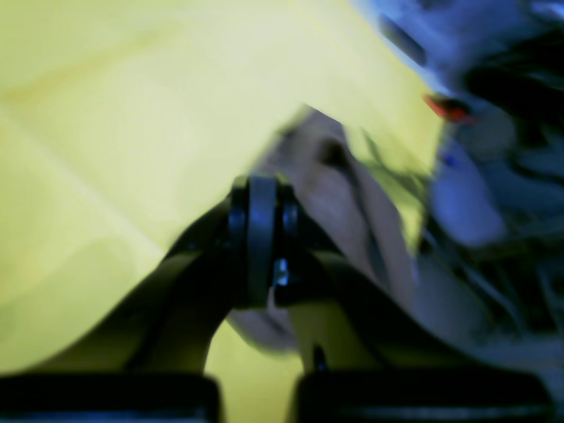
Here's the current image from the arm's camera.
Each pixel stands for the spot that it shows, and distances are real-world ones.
The point at [98, 62] lies at a distance from the point at [113, 230] of about 14.4 centimetres.
The point at [49, 236] lies at a distance from the point at [74, 196] of about 3.0 centimetres.
The point at [147, 231] lies at a distance from the point at [258, 165] of about 12.5 centimetres.
The point at [113, 230] sits 20.0 centimetres from the camera.
The additional distance from the camera to the point at [98, 62], beyond the point at [49, 236], is 6.6 centimetres.
Looking at the point at [319, 45] and the point at [258, 165], the camera sits closer to the point at [258, 165].
From the viewpoint of this photo, the point at [74, 196] is 19.4 centimetres away.
The photo places the point at [147, 231] at a depth of 21.3 centimetres.
